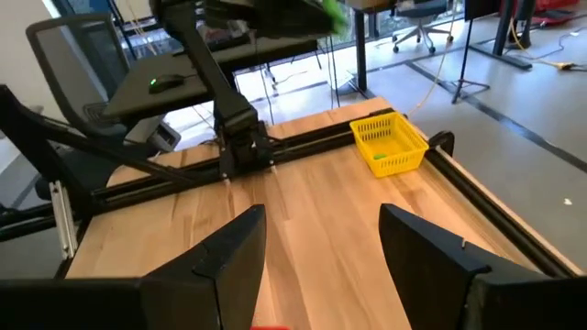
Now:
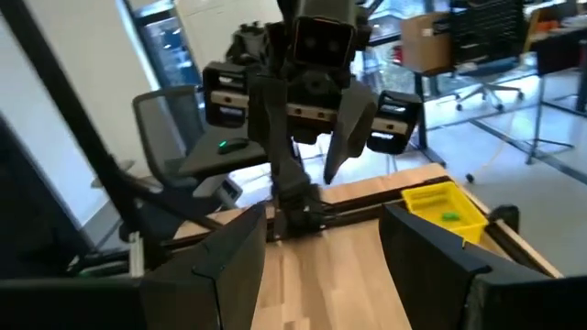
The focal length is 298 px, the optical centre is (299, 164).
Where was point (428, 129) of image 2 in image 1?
[368, 71]
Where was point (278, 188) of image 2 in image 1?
[222, 123]
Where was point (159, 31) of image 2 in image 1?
out of view
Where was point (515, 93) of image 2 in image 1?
[446, 36]
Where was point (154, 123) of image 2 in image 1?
[62, 60]
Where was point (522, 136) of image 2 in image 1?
[449, 77]
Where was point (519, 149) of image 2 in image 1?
[447, 90]
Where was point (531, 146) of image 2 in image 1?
[457, 87]
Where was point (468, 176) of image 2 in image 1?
[404, 115]
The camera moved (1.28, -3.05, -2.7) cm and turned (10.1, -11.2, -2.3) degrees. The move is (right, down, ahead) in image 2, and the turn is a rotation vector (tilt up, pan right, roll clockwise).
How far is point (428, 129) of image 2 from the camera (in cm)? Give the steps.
In image 1: (368, 71)
Lens distortion: small
Corrected for the turn = (368, 71) rotated by (-10.1, 11.2, 2.3) degrees = (432, 126)
Shift in x = 432 - 428 = 4 px, too small to triangulate
Depth ≈ 304.1 cm
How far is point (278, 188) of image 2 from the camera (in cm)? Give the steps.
In image 1: (222, 123)
Lens distortion: small
Corrected for the turn = (222, 123) rotated by (-10.1, 11.2, 2.3) degrees = (283, 175)
Shift in y = 175 - 188 = -13 px
Pixels from centre = 175 - 164 = 11 px
Depth = (focal length · move down - pixels from centre · move ahead) / shift = (298 · (-3.05) - 11 · (-2.7)) / (-13) = (-908.9 - (-29.7)) / (-13) = -879.2 / (-13) = 67.6 cm
